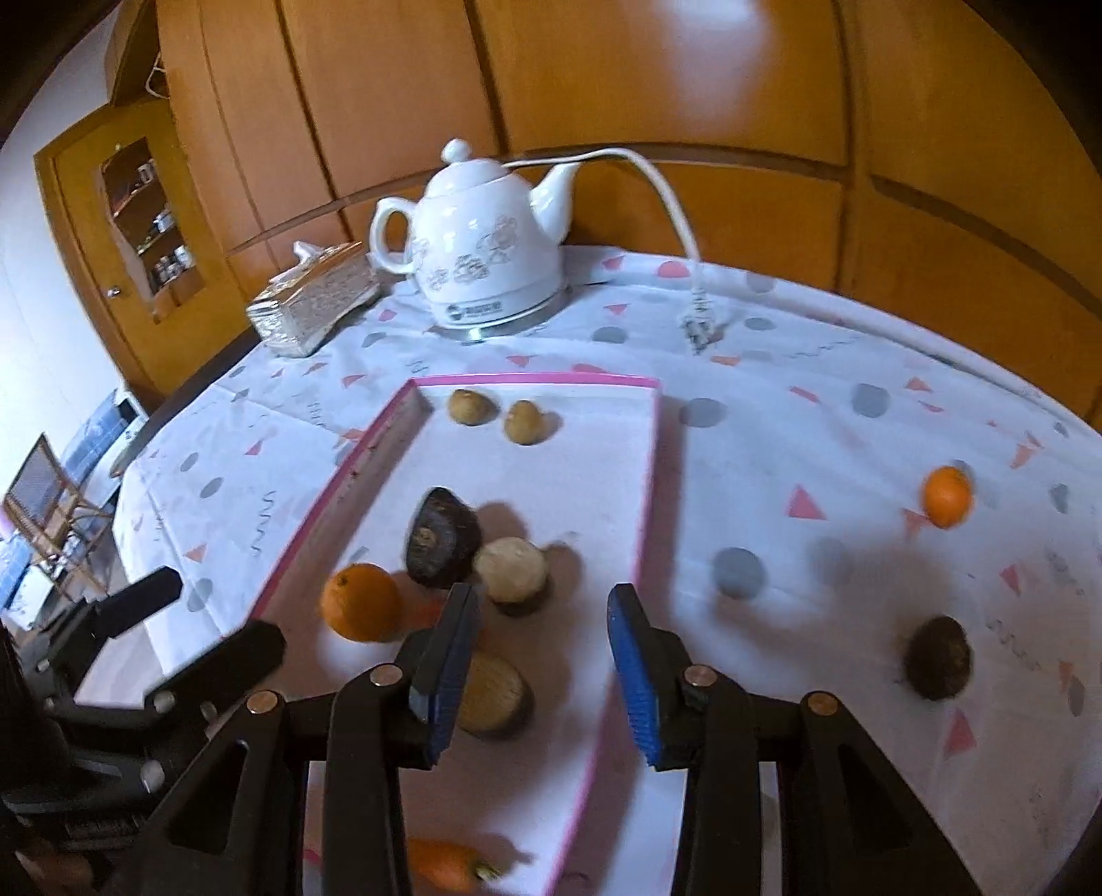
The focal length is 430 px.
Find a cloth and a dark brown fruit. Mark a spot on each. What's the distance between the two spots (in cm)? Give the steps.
Cloth: at (797, 561), depth ≈ 18.9 cm
Dark brown fruit: at (445, 536), depth ≈ 19.8 cm
Difference across the image ≈ 18.0 cm
Depth difference = 19.8 - 18.9 = 0.9 cm
Distance = sqrt(difference across the image^2 + depth difference^2) = sqrt(18.0^2 + 0.9^2) = 18.0 cm
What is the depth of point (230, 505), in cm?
30.6
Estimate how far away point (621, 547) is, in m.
0.211
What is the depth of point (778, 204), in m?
0.292
